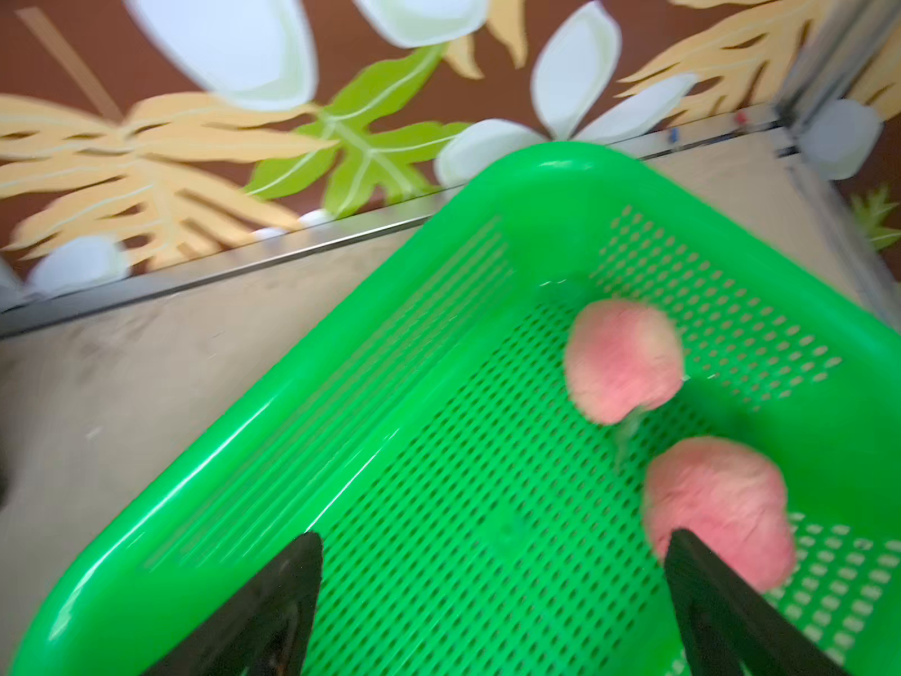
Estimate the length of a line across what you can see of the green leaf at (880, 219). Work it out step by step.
Actual size ≈ 4.5 cm
Edge pixels: (868, 194), (892, 242)
Size in the image = √((892 − 868)² + (242 − 194)²) = 54 px
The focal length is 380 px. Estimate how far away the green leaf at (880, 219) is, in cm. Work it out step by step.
Distance from the camera = focal length × actual size ÷ size in the image = 380 × 4.5 ÷ 54 = 31.7 cm
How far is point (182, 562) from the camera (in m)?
0.20
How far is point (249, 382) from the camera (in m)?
0.29
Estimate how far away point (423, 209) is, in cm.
34.3
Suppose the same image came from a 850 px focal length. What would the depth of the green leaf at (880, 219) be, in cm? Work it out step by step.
Distance from the camera = focal length × actual size ÷ size in the image = 850 × 4.5 ÷ 54 = 70.8 cm
